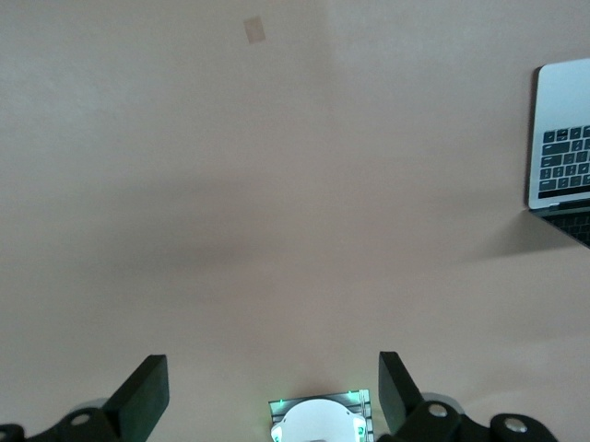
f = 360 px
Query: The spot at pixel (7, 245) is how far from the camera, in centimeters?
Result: 56.7 cm.
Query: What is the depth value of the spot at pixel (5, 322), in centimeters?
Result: 61.8 cm.
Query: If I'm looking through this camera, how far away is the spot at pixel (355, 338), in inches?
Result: 25.4 in.
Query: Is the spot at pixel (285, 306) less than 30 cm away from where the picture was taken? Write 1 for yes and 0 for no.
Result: 0
